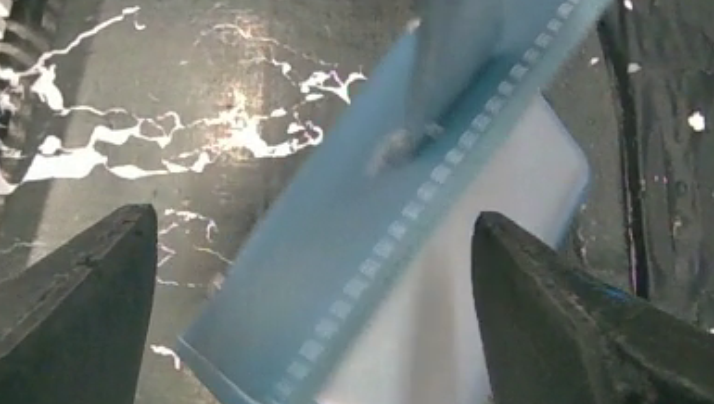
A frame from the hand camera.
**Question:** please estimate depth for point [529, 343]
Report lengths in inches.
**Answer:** 4.2 inches

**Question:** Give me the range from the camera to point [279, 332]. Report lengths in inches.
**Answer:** 3.9 inches

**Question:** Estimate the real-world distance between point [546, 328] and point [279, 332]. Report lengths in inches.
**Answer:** 1.3 inches

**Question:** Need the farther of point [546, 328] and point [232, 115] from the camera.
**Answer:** point [232, 115]

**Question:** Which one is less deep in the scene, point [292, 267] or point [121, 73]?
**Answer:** point [292, 267]

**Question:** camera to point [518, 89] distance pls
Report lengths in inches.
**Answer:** 3.9 inches

